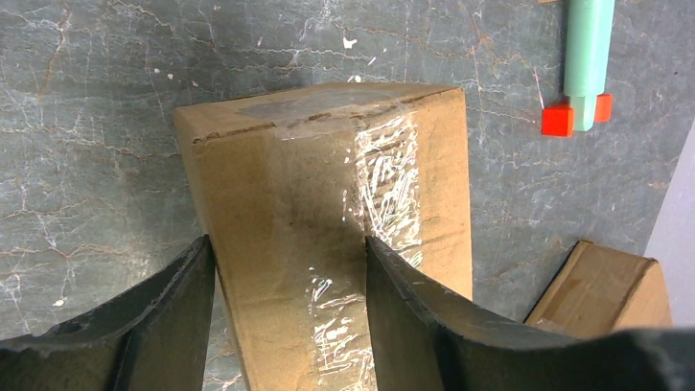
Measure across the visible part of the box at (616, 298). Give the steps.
Physical span ≈ 13.1 cm
Edges: (554, 281), (670, 314)
Span in the image = √((670 − 554)² + (314 − 281)²) = 121 px
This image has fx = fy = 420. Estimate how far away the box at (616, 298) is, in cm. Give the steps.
Distance = focal length × physical span / span in the image = 420 × 13.1 / 121 = 45.5 cm
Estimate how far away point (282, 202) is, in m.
0.13
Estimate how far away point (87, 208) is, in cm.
21.2
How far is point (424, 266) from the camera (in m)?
0.15
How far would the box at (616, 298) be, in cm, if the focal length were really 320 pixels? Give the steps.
Distance = focal length × physical span / span in the image = 320 × 13.1 / 121 = 34.6 cm
